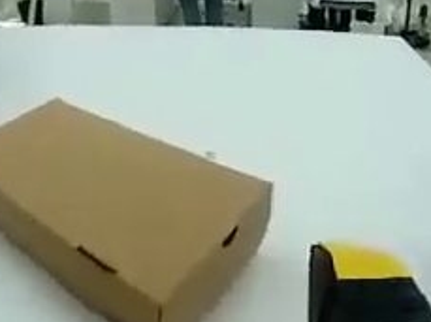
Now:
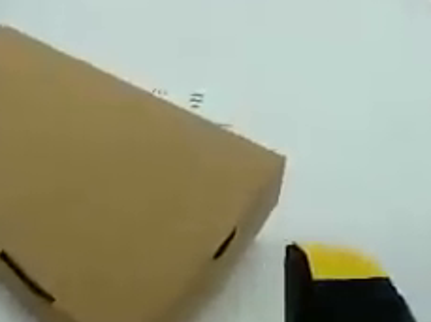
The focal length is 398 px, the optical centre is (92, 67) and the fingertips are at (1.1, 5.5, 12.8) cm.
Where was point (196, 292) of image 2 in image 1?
[217, 279]
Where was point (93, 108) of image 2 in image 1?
[132, 154]
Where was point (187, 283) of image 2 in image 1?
[204, 259]
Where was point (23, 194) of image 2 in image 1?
[87, 211]
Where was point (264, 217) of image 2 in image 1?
[260, 230]
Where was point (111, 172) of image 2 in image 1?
[148, 194]
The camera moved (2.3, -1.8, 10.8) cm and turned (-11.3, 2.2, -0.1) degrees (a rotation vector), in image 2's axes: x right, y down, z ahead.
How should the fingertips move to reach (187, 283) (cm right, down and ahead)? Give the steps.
Match in image 1: (204, 259)
Lens distortion: significant, but it mostly cancels in the depth
Corrected for the turn = (204, 259) rotated by (11.3, -2.2, 0.1) degrees = (180, 168)
Shift in y = 168 − 283 = -115 px
Pixels from centre = 168 − 67 = 101 px
Depth = (focal length × move down − pixels from centre × move ahead) / shift = (398 × (-1.8) − 101 × 10.8) / (-115) = (-716.4 − 1090.8) / (-115) = -1807.2 / (-115) = 15.7 cm
Right of the camera ≈ 4.3 cm
Down from the camera ≈ 9.8 cm
Offset = (right, down, depth) − fingertips = (4.3, 9.8, 15.7) − (1.1, 5.5, 12.8) = (3.2, 4.3, 2.9) cm
Between the fingers? no
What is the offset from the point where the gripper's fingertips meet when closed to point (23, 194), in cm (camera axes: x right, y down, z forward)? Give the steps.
Match in image 1: (87, 211)
Lens distortion: small
Corrected for the turn = (87, 211) rotated by (11.3, -2.2, 0.1) degrees = (72, 127)
Shift in y = 127 − 194 = -67 px
Pixels from centre = 127 − 67 = 60 px
Depth = (focal length × move down − pixels from centre × move ahead) / shift = (398 × (-1.8) − 60 × 10.8) / (-67) = (-716.4 − 648) / (-67) = -1364.4 / (-67) = 20.4 cm
Right of the camera ≈ -3.7 cm
Down from the camera ≈ 6.8 cm
Offset = (right, down, depth) − fingertips = (-3.7, 6.8, 20.4) − (1.1, 5.5, 12.8) = (-4.8, 1.3, 7.6) cm
Between the fingers? no
